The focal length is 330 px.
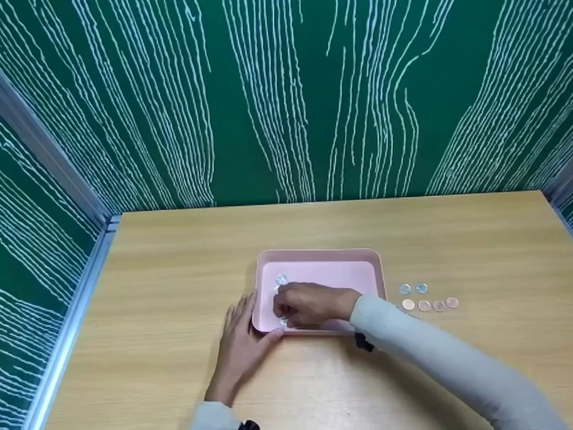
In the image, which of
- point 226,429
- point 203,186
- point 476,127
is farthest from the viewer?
point 203,186

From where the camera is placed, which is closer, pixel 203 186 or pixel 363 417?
pixel 363 417

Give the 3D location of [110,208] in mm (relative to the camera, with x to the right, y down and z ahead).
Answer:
(-483, -17, 902)

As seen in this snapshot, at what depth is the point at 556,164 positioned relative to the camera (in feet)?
2.637

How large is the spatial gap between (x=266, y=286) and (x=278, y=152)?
0.988 feet

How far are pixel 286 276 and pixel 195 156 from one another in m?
0.344

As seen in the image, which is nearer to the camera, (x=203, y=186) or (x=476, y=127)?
(x=476, y=127)

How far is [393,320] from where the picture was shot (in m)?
0.518

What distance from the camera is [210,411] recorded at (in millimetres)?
533

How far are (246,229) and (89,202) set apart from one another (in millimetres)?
420

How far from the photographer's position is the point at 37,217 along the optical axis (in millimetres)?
705

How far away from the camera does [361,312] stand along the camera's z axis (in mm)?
541

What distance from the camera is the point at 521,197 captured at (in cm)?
84.9

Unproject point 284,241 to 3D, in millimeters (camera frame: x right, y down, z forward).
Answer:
(-5, 62, 794)

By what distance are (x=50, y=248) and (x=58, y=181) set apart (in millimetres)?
158

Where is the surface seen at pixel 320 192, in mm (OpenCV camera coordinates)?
(89, -60, 870)

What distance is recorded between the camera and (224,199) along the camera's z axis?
88.9 cm

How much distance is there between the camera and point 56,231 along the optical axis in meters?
0.756

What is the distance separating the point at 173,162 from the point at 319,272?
0.423 m

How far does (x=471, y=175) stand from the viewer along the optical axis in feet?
2.729

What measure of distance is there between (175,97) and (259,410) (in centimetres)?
59.8

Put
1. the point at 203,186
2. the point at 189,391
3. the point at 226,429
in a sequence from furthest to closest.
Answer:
the point at 203,186, the point at 189,391, the point at 226,429
